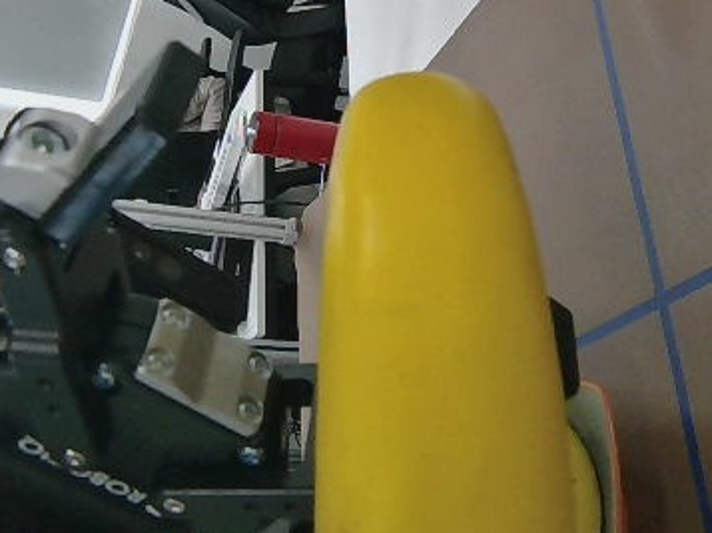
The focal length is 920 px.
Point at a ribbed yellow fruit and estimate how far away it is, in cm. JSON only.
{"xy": [449, 466], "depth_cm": 13.0}
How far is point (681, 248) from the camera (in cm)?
66.1
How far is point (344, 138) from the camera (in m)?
0.169
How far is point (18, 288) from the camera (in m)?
0.200
